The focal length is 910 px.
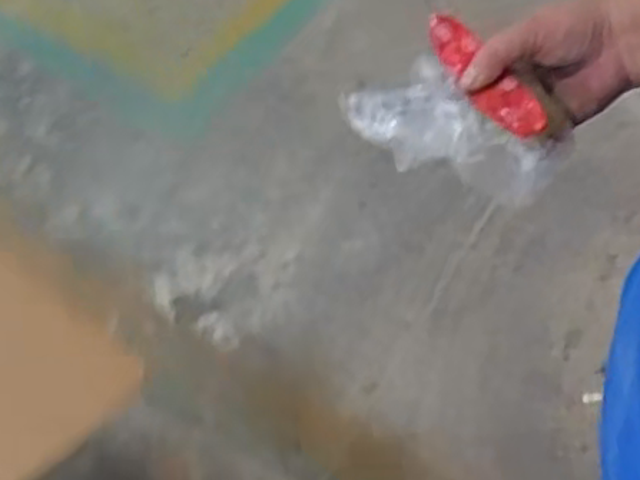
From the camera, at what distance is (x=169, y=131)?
1.710 metres

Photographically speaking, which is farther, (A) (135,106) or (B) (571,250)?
(A) (135,106)

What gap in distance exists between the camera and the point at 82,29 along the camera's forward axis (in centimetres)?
184.2

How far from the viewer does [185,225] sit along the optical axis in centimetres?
162.3

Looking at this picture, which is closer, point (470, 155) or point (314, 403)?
point (470, 155)

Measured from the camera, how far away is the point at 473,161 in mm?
517

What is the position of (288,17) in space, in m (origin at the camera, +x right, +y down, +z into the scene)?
(-0.052, -0.391, 1.623)

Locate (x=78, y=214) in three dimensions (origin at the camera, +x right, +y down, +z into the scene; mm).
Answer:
(-395, -45, 1626)

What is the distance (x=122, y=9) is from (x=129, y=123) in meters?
0.284

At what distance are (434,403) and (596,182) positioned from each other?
43.0 cm

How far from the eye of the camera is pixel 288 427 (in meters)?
1.393

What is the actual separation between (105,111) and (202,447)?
669 millimetres

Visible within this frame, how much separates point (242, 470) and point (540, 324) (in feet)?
1.593

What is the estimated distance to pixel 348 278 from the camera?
1.482 meters

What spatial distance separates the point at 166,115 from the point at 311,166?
278 mm

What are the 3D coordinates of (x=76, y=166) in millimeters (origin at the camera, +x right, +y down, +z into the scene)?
(-424, -133, 1730)

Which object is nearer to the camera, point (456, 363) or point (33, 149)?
point (456, 363)

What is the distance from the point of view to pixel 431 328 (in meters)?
1.430

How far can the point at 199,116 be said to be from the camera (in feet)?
5.514

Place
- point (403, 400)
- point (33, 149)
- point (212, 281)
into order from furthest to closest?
point (33, 149), point (212, 281), point (403, 400)

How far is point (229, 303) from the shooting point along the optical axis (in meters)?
1.505

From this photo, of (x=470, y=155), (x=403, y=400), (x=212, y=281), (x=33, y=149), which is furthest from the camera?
(x=33, y=149)

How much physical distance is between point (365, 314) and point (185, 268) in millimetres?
327
